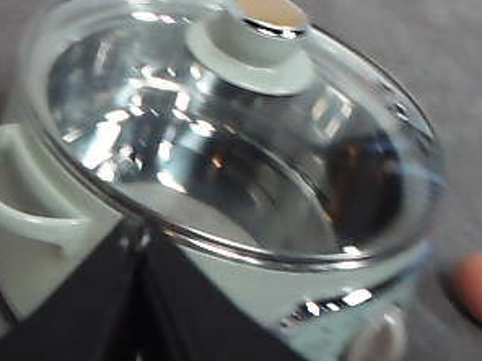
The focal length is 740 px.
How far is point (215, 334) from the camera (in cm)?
8.9
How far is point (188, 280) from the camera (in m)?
0.104
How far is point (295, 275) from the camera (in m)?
0.316
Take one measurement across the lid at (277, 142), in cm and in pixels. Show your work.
Physical span ~ 23.4 cm
Edge pixels: (38, 14), (425, 222)
Span in pixels = sqrt((425 - 38)**2 + (222 - 14)**2) = 439 px
